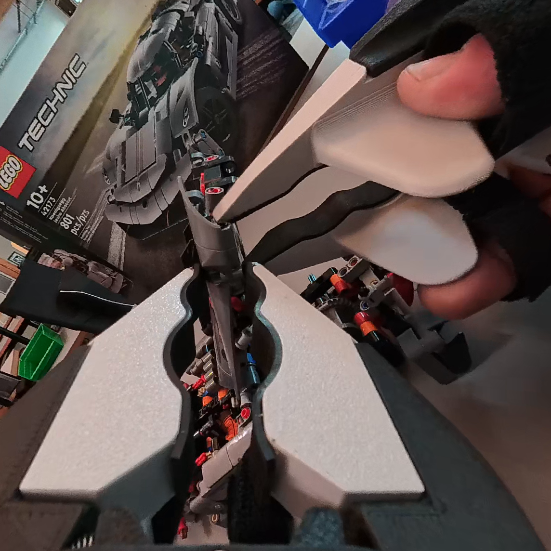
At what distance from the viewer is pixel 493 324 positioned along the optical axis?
195mm

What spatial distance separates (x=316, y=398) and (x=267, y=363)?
25 mm

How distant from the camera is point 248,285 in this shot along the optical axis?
0.415 feet

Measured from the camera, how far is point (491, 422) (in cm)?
17.1

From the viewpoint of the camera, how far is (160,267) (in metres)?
0.500

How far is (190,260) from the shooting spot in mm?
175

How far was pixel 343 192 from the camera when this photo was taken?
0.553ft

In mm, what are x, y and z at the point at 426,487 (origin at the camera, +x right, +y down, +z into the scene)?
(24, 35, 65)

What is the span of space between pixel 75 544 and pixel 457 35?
14.5 centimetres

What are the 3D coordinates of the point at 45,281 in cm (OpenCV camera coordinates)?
(-74.5, 2.2, 115.9)

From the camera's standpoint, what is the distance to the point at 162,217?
0.494 m

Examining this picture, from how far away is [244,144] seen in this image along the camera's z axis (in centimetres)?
54.5

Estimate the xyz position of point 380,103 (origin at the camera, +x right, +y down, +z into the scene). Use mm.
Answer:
(30, -50, 127)

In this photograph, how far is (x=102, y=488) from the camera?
0.187 feet
